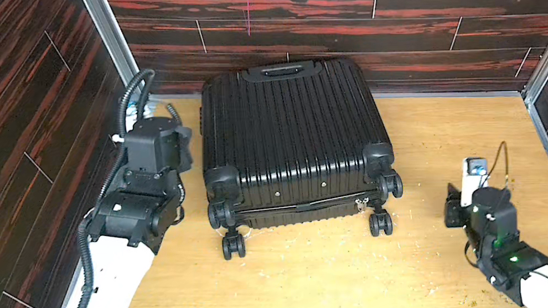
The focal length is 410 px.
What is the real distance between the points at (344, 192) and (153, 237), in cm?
43.9
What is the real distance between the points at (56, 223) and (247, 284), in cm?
43.0
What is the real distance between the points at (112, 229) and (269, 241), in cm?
49.5
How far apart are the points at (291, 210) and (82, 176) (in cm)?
51.7
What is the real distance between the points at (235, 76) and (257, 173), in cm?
29.1
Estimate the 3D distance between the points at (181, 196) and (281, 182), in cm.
25.2
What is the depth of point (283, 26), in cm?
105.7
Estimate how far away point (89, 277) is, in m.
0.434
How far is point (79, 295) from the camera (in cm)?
43.6
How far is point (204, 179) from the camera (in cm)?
80.5
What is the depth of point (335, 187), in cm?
83.5
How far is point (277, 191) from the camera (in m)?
0.807
